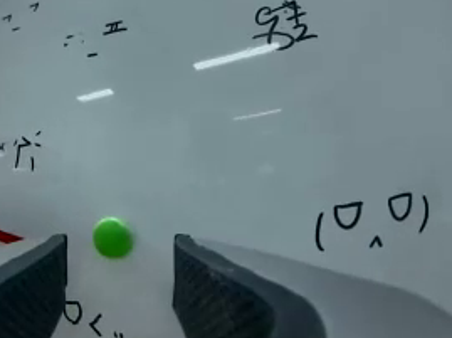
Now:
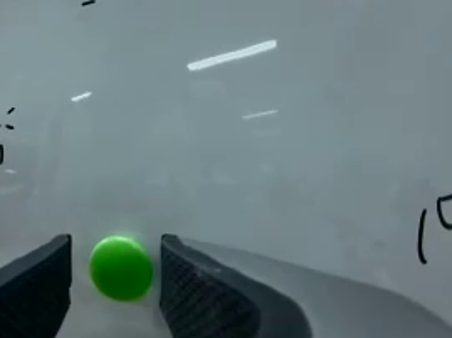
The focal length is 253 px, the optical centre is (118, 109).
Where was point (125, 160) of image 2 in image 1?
[117, 169]
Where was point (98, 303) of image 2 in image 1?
[98, 262]
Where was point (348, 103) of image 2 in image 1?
[266, 136]
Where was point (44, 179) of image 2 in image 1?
[64, 181]
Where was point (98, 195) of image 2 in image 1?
[100, 192]
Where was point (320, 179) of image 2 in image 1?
[240, 186]
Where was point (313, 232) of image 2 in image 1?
[234, 220]
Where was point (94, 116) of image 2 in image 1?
[98, 140]
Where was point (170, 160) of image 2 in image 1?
[145, 170]
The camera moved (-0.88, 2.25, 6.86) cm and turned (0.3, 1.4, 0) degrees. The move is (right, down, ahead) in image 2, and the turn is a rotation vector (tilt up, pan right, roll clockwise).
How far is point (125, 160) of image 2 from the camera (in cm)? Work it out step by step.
Same point in image 1: (117, 169)
Lens distortion: small
With the camera's turn undone = (117, 169) rotated by (-0.3, -1.4, 0) degrees = (111, 170)
Disparity in x = 111 − 125 = -14 px
Pixels from centre = 111 − 118 = -7 px
Depth = (focal length × move right − pixels from centre × move ahead) / disparity = (253 × (-0.88) − (-7) × 6.86) / (-14) = (-222.64 − (-48.02)) / (-14) = -174.62 / (-14) = 12.5 cm
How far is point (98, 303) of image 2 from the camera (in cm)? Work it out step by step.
Same point in image 1: (98, 262)
Lens distortion: too large to triangulate
Depth by eye ≈ 10.5 cm
